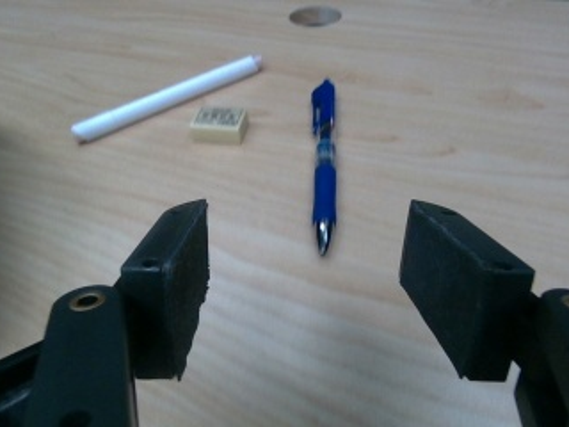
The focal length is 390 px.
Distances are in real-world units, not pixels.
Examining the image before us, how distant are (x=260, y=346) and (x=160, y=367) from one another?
8.2 cm

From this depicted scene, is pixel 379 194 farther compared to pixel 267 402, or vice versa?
pixel 379 194

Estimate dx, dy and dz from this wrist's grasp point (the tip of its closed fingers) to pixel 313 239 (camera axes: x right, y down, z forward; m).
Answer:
(0.010, 0.006, 0.073)

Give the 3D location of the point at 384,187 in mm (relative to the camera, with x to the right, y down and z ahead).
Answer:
(53, -14, 207)

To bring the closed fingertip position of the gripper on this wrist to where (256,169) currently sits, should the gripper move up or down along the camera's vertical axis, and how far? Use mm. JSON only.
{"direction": "up", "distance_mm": 31}

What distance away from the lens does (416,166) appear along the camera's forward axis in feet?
0.713

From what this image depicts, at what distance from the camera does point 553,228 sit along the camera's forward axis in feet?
0.605

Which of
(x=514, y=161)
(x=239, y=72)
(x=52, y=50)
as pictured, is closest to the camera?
(x=514, y=161)

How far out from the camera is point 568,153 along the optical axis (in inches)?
8.63

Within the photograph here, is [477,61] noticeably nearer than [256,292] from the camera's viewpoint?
No

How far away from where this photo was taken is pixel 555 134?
23.1cm

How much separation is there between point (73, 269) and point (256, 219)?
0.091 m

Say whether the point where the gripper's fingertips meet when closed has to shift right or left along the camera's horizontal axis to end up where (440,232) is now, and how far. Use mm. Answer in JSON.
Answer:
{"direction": "right", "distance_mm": 30}

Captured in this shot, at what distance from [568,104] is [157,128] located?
0.868 feet

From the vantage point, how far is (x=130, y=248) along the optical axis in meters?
0.186

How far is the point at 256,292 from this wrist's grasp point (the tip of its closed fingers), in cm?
6.4

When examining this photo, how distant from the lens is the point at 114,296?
67 millimetres

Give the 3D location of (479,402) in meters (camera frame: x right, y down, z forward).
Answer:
(0.067, 0.065, 0.135)

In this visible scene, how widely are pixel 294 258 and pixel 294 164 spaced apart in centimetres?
6.6

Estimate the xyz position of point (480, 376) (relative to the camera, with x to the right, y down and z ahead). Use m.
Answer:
(0.038, 0.032, 0.077)

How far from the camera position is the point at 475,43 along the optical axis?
312 mm

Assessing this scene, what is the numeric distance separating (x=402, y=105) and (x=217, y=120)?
122mm

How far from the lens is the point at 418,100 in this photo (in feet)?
0.857

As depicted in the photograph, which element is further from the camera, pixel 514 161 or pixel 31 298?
pixel 514 161

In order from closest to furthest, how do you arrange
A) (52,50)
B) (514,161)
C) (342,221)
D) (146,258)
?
1. (146,258)
2. (342,221)
3. (514,161)
4. (52,50)

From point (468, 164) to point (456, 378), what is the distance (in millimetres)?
121

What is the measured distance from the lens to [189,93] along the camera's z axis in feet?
0.885
